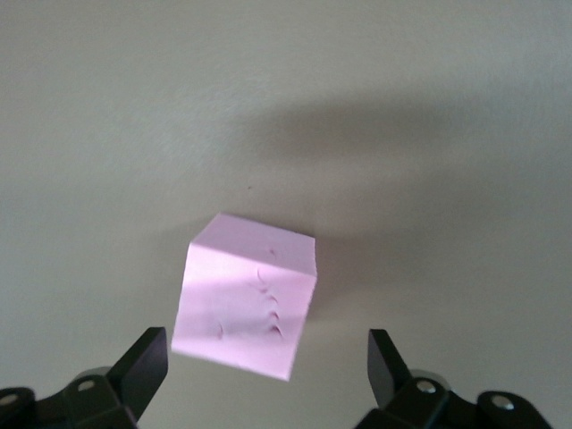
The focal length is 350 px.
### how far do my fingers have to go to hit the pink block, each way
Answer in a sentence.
It's 9 millimetres to the left, 33 millimetres up and 5 millimetres forward.

